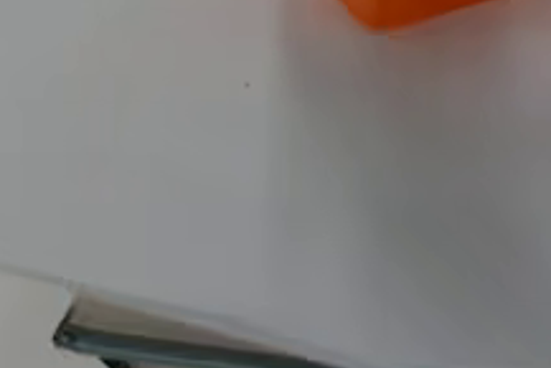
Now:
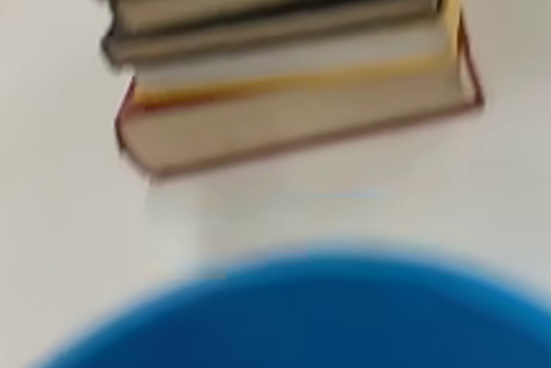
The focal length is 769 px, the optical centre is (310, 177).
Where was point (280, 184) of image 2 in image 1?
out of view
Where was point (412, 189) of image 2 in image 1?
out of view
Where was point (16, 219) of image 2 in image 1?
out of view
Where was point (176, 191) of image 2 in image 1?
out of view
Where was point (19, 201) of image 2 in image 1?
out of view
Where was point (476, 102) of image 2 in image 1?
out of view
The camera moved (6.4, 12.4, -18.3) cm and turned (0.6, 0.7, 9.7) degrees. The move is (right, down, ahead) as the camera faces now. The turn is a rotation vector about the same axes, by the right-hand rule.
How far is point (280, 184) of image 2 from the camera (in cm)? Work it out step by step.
Match in image 1: out of view, so can't triangulate
Depth ≈ 37.3 cm
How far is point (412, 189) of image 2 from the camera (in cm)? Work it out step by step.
Match in image 1: out of view, so can't triangulate
Depth ≈ 34.8 cm
